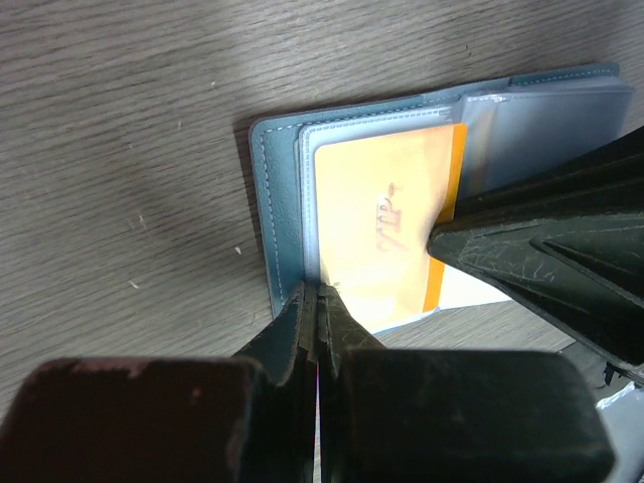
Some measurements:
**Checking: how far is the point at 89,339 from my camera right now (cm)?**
12.7 cm

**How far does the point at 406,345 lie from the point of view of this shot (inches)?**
7.9 in

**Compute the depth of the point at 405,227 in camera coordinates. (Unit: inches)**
5.8 in

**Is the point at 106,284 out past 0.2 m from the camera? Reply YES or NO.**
NO

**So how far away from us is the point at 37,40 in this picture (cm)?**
8.9 cm

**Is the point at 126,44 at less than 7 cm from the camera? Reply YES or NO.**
NO

